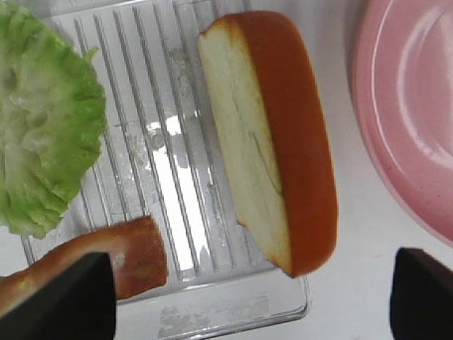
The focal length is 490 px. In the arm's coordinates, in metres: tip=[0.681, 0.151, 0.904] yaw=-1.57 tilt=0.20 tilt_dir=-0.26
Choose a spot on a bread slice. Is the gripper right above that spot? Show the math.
Bread slice: pixel (291, 173)
Going straight down, the gripper lands at: (232, 173)
Error right in the picture ~ 0.015 m
Error up in the picture ~ 0.022 m
Picture right, in the arm's axes = (cos(yaw), sin(yaw)) = (cos(-1.57), sin(-1.57)) = (0.001, -1.000)
Picture up, in the arm's axes = (-sin(yaw), cos(yaw)) = (1.000, 0.001)
Move = error right * picture right + error up * picture up = 0.015 * (0.001, -1.000) + 0.022 * (1.000, 0.001) = (0.022, -0.015) m
Goal = tip + move = (0.681, 0.151) + (0.022, -0.015) = (0.703, 0.136) m
Distance to move = sqrt(0.022**2 + (-0.015)**2) = 0.027 m
Lined up (within 0.02 m)? 0.027 >= 0.02, so no
